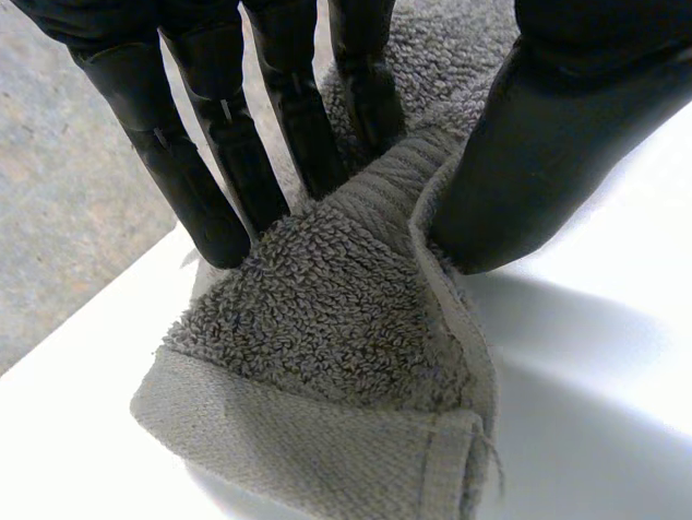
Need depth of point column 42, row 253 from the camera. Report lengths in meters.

0.460 m

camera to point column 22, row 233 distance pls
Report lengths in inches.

17.6 in

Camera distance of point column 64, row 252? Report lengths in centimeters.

47.0 cm

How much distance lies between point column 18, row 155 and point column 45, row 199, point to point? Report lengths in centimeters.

4.8 cm

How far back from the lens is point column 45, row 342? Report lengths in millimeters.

449 mm

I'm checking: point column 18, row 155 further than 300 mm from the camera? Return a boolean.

true

